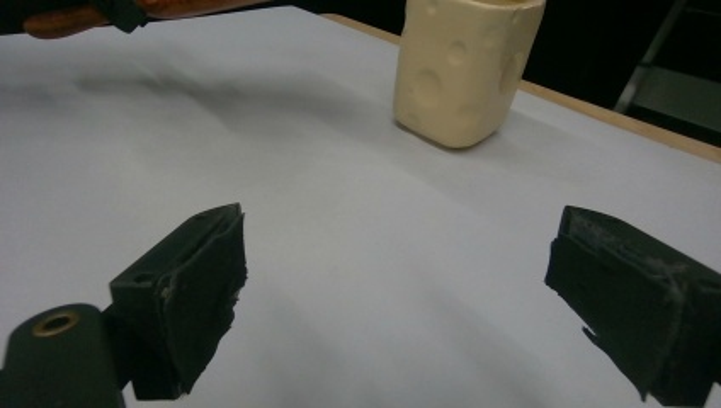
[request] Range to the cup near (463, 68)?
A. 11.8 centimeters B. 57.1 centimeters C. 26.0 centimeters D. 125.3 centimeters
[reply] C
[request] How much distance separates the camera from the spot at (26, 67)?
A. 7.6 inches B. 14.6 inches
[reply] B
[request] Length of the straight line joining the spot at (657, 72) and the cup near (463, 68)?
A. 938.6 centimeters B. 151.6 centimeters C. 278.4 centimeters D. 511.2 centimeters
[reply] B
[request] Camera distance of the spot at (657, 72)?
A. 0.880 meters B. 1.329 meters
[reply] B
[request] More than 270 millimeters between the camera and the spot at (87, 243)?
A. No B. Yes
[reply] A
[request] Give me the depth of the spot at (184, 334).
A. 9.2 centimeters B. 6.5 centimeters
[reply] B
